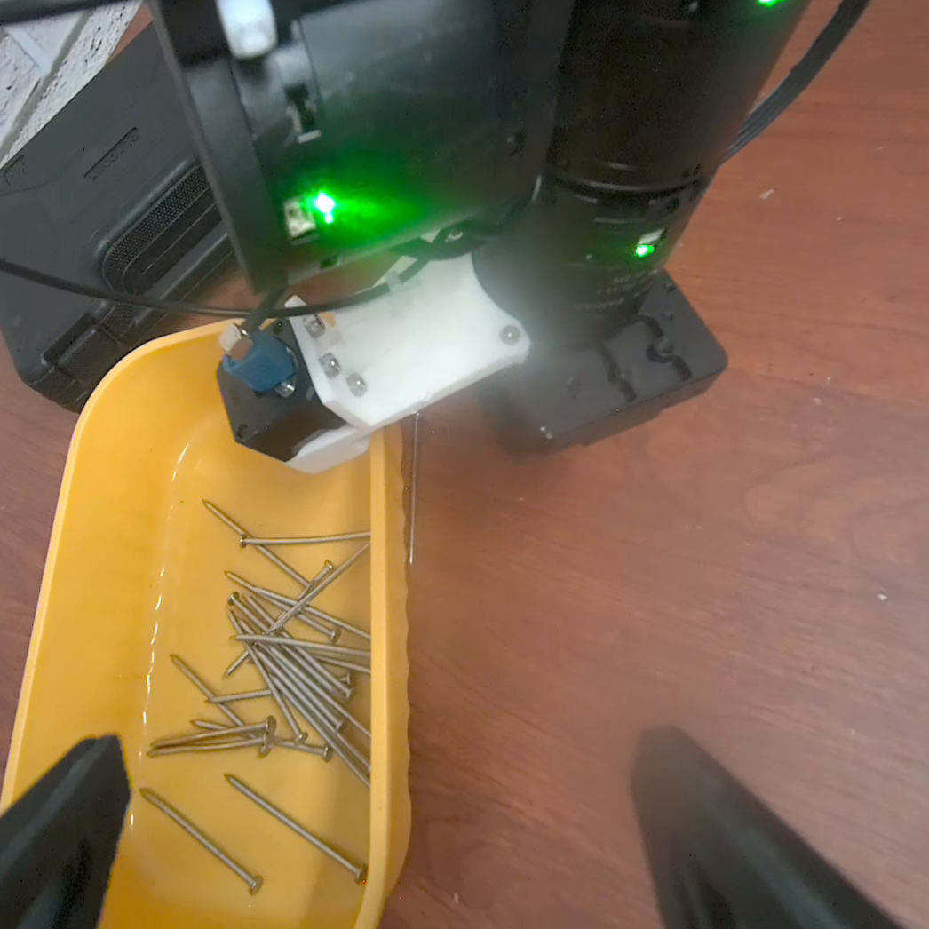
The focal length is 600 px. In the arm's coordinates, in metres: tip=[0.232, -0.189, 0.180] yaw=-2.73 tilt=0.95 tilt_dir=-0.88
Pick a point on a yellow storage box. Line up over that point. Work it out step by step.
Yellow storage box: at (99, 583)
Where the gripper would land: (539, 724)
Offset right in the picture ≈ -0.196 m
Offset up in the picture ≈ 0.058 m
Picture right, in the arm's axes = (cos(yaw), sin(yaw)) = (cos(-2.73), sin(-2.73)) = (-0.916, -0.400)
Picture up, in the arm's axes = (-sin(yaw), cos(yaw)) = (0.400, -0.916)
Move = offset right × picture right + offset up × picture up = -0.196 × (-0.916, -0.400) + 0.058 × (0.400, -0.916) = (0.203, 0.025) m
New position = tip + move = (0.232, -0.189) + (0.203, 0.025) = (0.435, -0.164) m
Distance to move = √(0.203² + 0.025²) = 0.205 m
Lined up already (within 0.02 m)? 0.205 ≥ 0.02, so no
